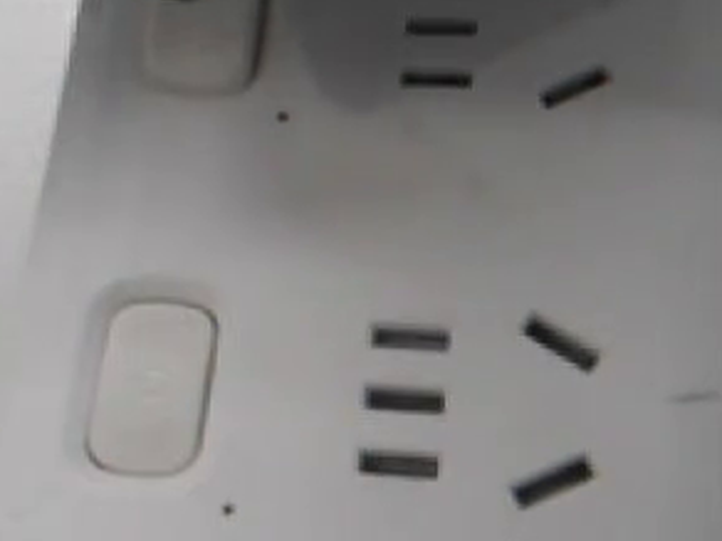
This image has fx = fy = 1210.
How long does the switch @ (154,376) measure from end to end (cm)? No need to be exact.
2 centimeters.

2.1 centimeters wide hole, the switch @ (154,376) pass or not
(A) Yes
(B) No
A

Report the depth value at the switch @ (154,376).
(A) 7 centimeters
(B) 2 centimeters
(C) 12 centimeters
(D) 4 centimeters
C

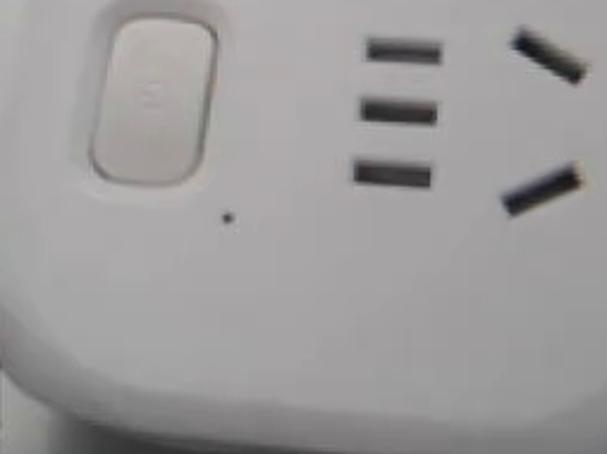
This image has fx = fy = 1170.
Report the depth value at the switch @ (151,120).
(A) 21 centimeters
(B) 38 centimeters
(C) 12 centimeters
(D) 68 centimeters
C

